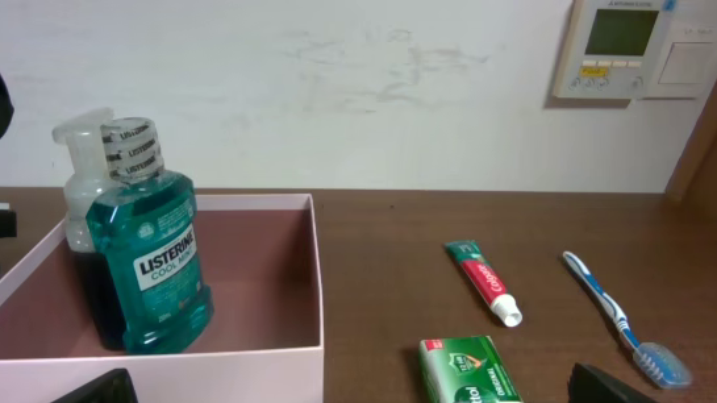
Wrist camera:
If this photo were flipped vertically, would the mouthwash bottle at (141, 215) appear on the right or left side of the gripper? left
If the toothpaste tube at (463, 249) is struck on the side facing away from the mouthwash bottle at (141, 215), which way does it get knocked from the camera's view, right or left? left
